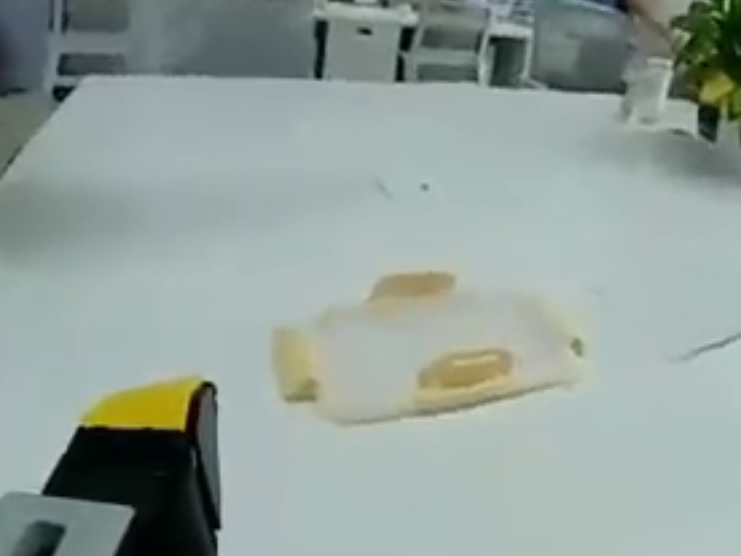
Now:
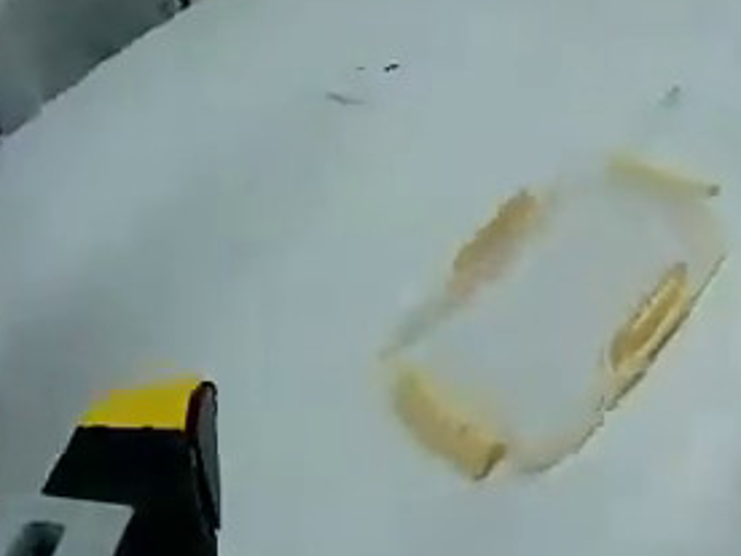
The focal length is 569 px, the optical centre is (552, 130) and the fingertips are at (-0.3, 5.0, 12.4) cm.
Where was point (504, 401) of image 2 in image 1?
[338, 371]
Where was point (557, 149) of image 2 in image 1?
[496, 274]
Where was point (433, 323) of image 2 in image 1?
[336, 318]
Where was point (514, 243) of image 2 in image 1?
[421, 302]
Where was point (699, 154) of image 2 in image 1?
[591, 325]
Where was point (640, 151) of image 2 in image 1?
[548, 298]
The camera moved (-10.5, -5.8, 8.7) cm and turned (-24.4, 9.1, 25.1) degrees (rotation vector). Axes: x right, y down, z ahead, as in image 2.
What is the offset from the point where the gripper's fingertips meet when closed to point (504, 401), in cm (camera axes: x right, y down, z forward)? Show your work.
In image 1: (338, 371)
Lens distortion: too large to triangulate
Estimated depth ≈ 24.0 cm
Right of the camera ≈ -2.2 cm
Down from the camera ≈ 12.5 cm
Offset = (right, down, depth) − fingertips = (-2.2, 12.5, 24.0) − (-0.3, 5.0, 12.4) = (-1.9, 7.5, 11.6) cm
Between the fingers? no
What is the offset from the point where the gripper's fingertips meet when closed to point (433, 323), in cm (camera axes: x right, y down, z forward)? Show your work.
In image 1: (336, 318)
Lens distortion: too large to triangulate
Estimated depth ≈ 28.1 cm
Right of the camera ≈ -6.2 cm
Down from the camera ≈ 10.1 cm
Offset = (right, down, depth) − fingertips = (-6.2, 10.1, 28.1) − (-0.3, 5.0, 12.4) = (-5.9, 5.1, 15.7) cm
Between the fingers? no
